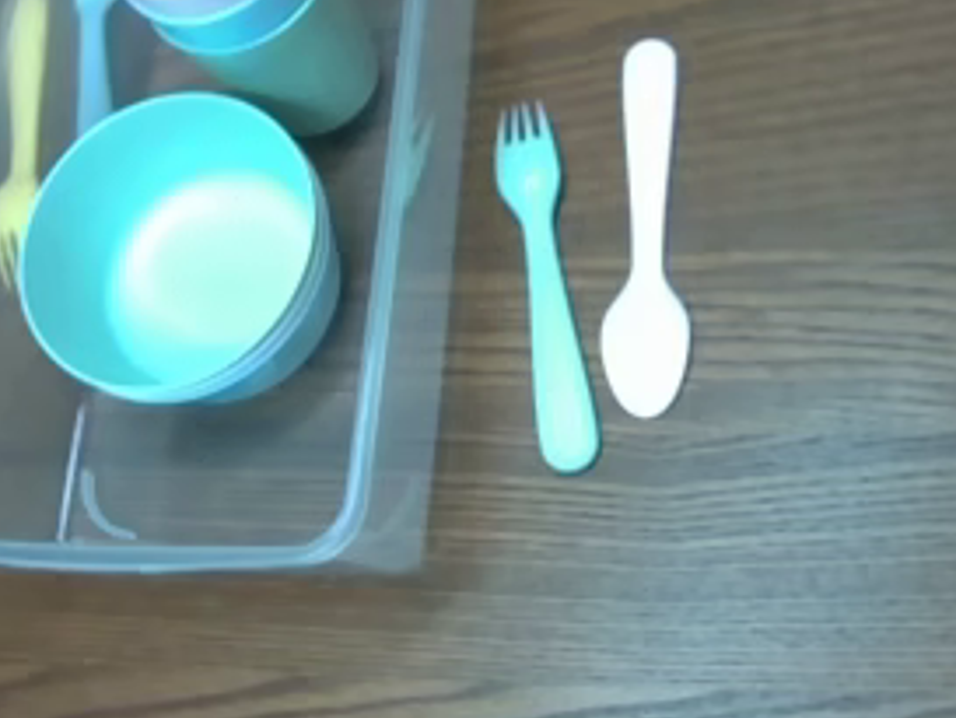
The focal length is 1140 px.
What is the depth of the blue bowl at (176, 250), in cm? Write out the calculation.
Actual size ≈ 12.1 cm
Edge pixels: (57, 362), (285, 134)
Apparent size = √((285 - 57)² + (362 - 134)²) = 322 px
Depth = focal length · actual size / apparent size = 1140 · 12.1 / 322 = 42.8 cm
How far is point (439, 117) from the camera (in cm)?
42.3
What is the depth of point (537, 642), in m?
0.407
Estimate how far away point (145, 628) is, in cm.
44.5
